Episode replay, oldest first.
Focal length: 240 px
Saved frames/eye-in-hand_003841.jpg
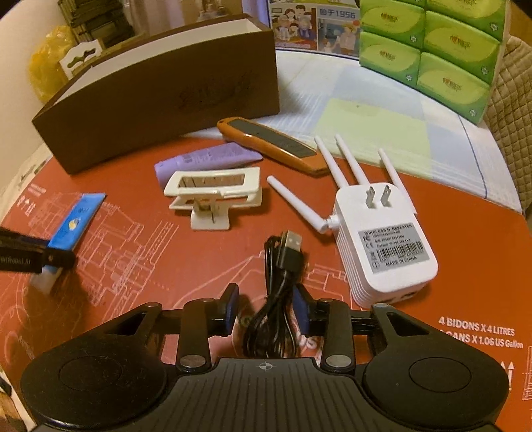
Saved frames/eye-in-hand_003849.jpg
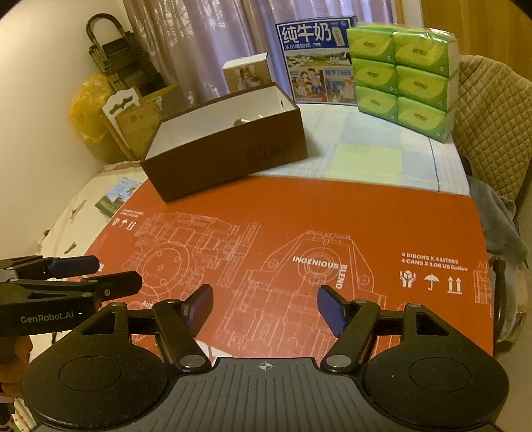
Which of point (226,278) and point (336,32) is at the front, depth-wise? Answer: Going with point (226,278).
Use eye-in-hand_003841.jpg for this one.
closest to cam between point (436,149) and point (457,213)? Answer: That would be point (457,213).
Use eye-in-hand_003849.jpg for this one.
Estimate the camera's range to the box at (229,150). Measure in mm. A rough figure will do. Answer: That's 472 mm.
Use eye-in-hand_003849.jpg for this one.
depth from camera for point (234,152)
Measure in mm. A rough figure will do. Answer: The camera is 477 mm from point (234,152).
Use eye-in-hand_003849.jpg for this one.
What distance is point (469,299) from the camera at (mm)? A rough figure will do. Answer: About 237 mm from the camera.
